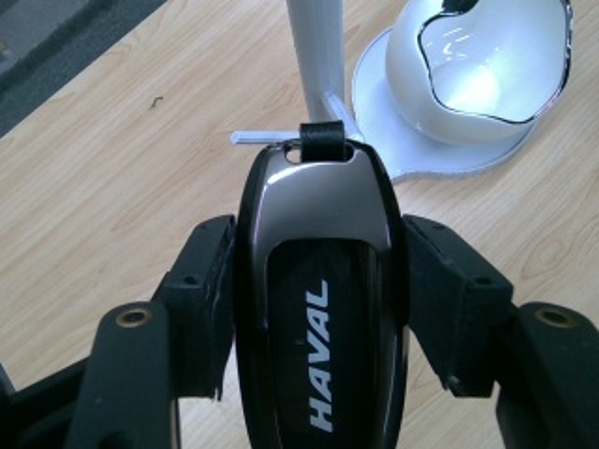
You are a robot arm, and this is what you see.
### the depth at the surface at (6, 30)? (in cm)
around 122.5 cm

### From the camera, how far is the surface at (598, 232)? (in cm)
around 34.6 cm

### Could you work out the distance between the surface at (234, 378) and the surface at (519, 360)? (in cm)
around 31.4 cm

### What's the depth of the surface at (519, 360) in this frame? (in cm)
around 6.7 cm

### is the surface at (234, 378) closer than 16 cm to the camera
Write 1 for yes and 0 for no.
0

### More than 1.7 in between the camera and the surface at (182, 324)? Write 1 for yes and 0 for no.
1

